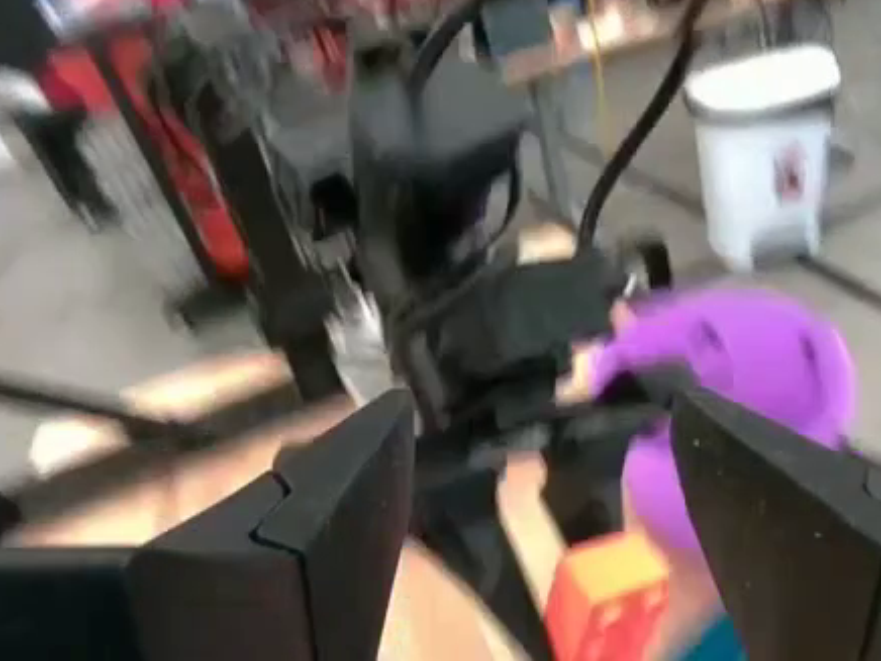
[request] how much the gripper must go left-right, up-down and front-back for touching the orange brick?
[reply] 2.9 cm right, 10.2 cm down, 6.1 cm forward
